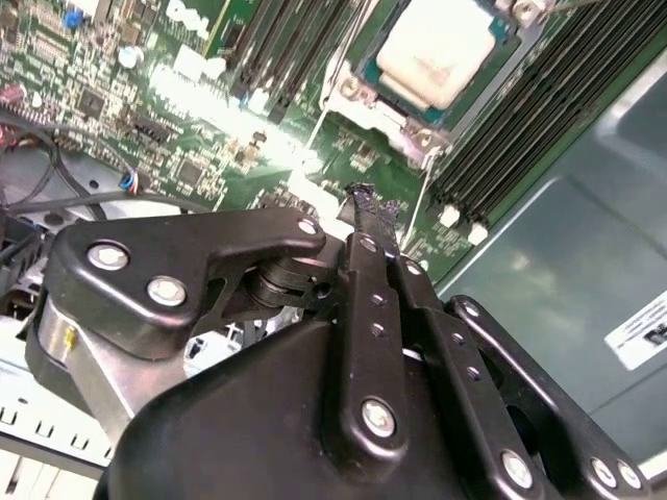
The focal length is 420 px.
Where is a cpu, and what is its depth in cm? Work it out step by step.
Pixel: (443, 47)
Edges: (398, 20), (475, 74)
Apparent span = √((475 − 398)² + (74 − 20)²) = 94 px
Physical span ≈ 4.4 cm
Distance from the camera = focal length × physical span / apparent span = 420 × 4.4 / 94 = 19.7 cm
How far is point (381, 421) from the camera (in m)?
0.062
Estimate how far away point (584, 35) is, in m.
0.188
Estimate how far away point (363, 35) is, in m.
0.189
